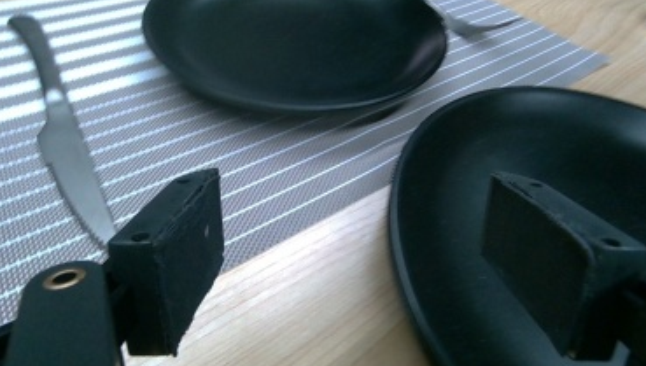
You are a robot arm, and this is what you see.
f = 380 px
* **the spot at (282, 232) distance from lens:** 185 mm
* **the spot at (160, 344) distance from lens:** 63 mm
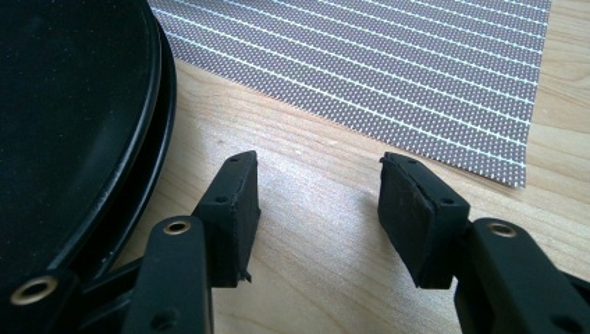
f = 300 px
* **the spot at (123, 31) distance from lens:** 112 mm
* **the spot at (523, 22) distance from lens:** 163 mm
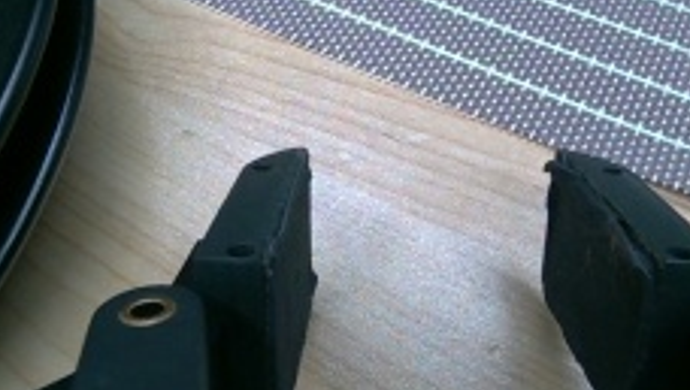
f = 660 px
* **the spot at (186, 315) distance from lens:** 66 mm
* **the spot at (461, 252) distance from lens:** 116 mm
